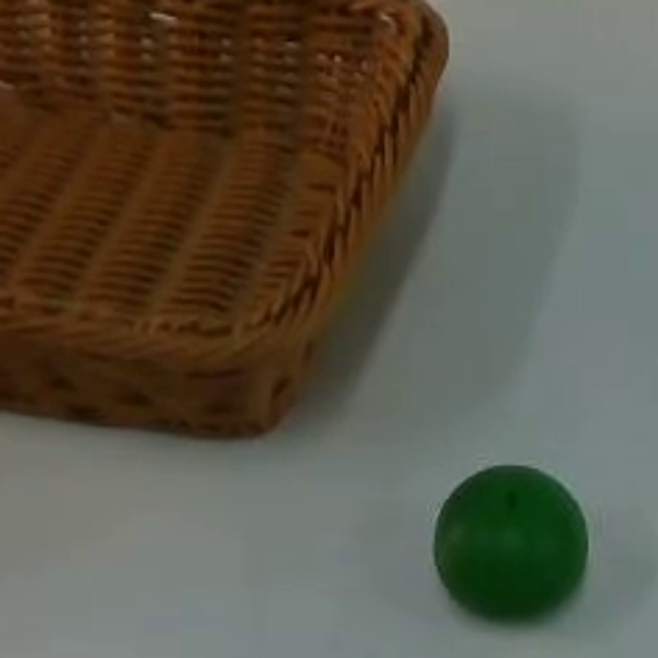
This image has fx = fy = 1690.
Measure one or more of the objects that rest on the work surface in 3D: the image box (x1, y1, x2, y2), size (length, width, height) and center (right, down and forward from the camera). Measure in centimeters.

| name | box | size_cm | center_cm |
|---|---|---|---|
| green ball | [432, 466, 588, 622] | [4.0, 3.2, 3.7] | [5.1, 6.4, 46.2] |

